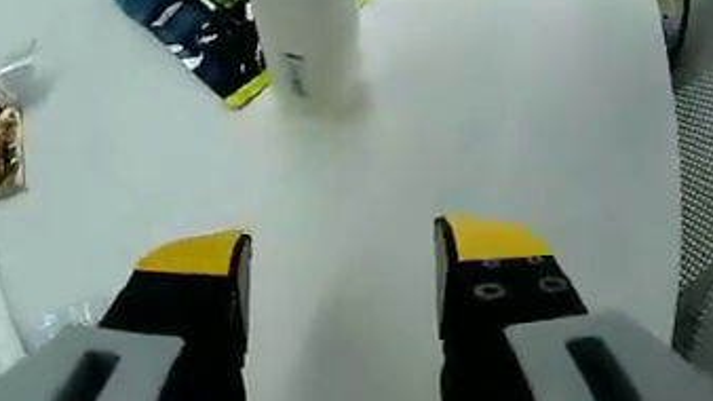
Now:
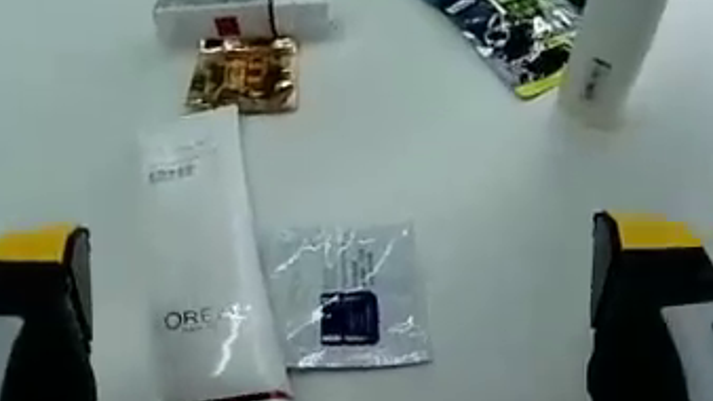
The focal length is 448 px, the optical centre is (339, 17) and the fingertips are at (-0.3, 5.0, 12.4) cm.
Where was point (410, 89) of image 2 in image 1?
[120, 131]
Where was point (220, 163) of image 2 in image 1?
out of view
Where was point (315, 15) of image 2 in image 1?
[25, 78]
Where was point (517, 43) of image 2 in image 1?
[230, 40]
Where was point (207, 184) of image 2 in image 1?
out of view
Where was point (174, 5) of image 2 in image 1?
out of view
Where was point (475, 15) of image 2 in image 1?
[183, 21]
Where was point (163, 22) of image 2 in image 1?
out of view
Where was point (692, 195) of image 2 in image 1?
[468, 170]
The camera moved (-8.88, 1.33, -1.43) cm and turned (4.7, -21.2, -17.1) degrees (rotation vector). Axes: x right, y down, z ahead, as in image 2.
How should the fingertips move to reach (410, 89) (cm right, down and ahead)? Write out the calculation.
In image 1: (120, 131)
Lens distortion: too large to triangulate
Depth ≈ 24.8 cm
Right of the camera = (x - centre x) × depth / focal length = (410 - 339) × 24.8 / 448 = 3.9 cm
Down from the camera = (y - centre y) × depth / focal length = (89 - 17) × 24.8 / 448 = 4.0 cm
Offset = (right, down, depth) - fingertips = (3.9, 4.0, 24.8) - (-0.3, 5.0, 12.4) = (4.2, -1.0, 12.4) cm
Between the fingers? no
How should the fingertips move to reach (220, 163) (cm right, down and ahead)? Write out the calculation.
In image 1: out of view, so can't triangulate
Depth ≈ 19.8 cm
Right of the camera ≈ -5.6 cm
Down from the camera ≈ 6.9 cm
Offset = (right, down, depth) - fingertips = (-5.6, 6.9, 19.8) - (-0.3, 5.0, 12.4) = (-5.3, 1.9, 7.4) cm
Between the fingers? no
